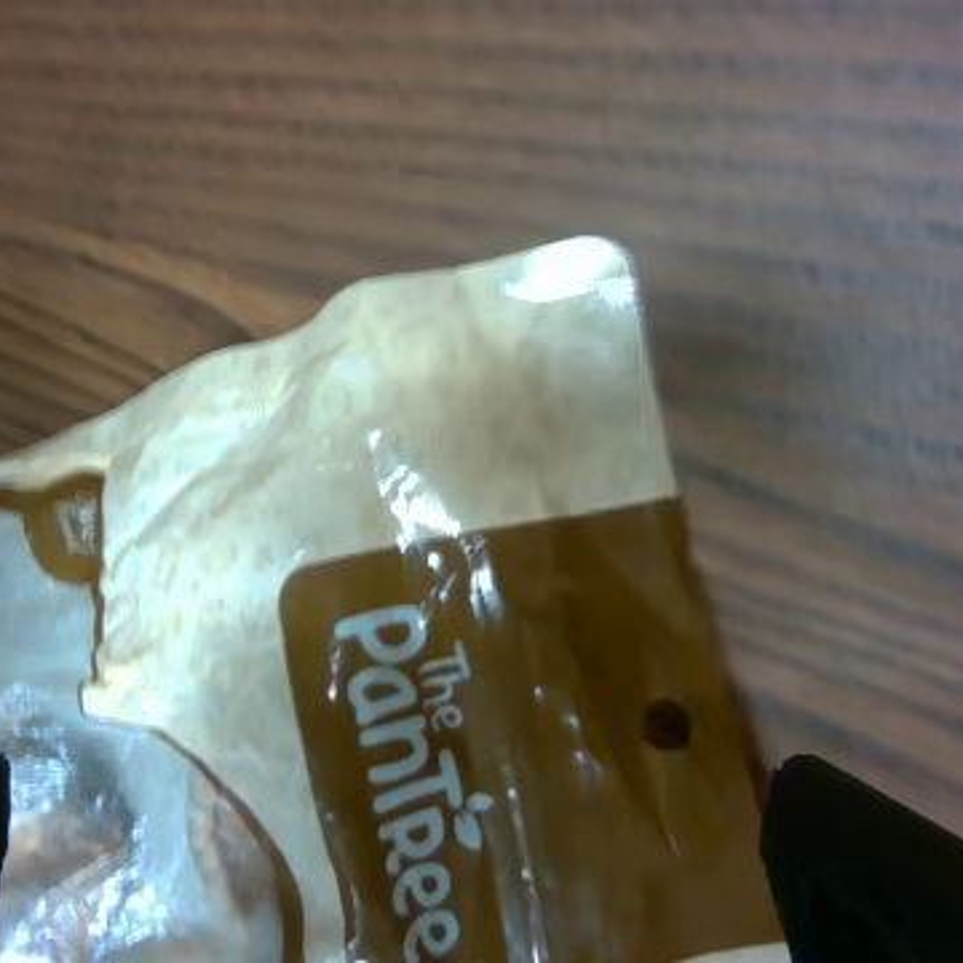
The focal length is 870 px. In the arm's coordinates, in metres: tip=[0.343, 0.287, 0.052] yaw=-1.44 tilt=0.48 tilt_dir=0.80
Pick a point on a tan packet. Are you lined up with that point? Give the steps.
Tan packet: pixel (437, 680)
Where the gripper would land: (480, 679)
Offset right in the picture ≈ -0.006 m
Offset up in the picture ≈ 0.000 m
Picture right, in the arm's axes = (cos(yaw), sin(yaw)) = (cos(-1.44), sin(-1.44)) = (0.130, -0.991)
Picture up, in the arm's axes = (-sin(yaw), cos(yaw)) = (0.991, 0.130)
Move = offset right × picture right + offset up × picture up = -0.006 × (0.130, -0.991) + 0.000 × (0.991, 0.130) = (-0.001, 0.006) m
New position = tip + move = (0.343, 0.287) + (-0.001, 0.006) = (0.342, 0.293) m
Distance to move = √((-0.001)² + 0.006²) = 0.006 m
Lined up (within 0.02 m)? 0.006 < 0.02, so yes
